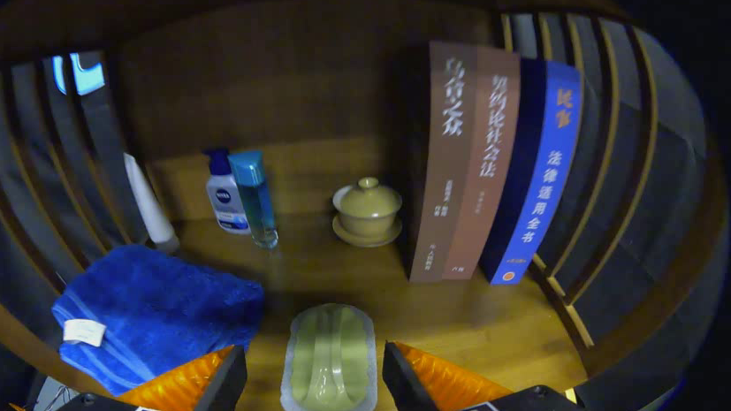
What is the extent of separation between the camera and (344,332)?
0.638 ft

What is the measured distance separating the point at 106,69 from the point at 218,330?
1.334ft

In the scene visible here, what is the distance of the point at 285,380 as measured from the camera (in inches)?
6.85

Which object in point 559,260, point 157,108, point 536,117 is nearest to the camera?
point 536,117

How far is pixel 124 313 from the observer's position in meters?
0.166

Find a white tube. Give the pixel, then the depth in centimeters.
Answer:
(150,206), 29.6 centimeters

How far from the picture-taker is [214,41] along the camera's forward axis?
0.870 ft

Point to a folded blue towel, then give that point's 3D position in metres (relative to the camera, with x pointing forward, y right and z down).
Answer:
(157, 312), at (0.178, -0.169, 0.099)

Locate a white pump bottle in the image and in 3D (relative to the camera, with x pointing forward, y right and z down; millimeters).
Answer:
(224, 193), at (336, -176, -21)

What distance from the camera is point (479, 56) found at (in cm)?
17.5

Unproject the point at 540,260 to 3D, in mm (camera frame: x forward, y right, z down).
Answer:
(306, 221, 68)

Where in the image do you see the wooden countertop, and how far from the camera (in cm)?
(502, 330), 24.4 cm

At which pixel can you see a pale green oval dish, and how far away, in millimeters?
[330,365], 163 millimeters

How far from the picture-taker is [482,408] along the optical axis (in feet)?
0.207

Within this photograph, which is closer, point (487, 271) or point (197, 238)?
point (487, 271)

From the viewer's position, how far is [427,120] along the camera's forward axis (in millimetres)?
218

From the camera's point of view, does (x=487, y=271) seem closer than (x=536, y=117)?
No

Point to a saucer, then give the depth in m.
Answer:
[367,240], 0.349 m

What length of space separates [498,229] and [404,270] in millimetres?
119

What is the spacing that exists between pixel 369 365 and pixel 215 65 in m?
0.400

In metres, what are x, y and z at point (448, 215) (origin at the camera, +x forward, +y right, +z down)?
(0.256, 0.076, 0.009)

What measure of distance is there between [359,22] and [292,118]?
16.9cm

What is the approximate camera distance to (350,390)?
0.157 m
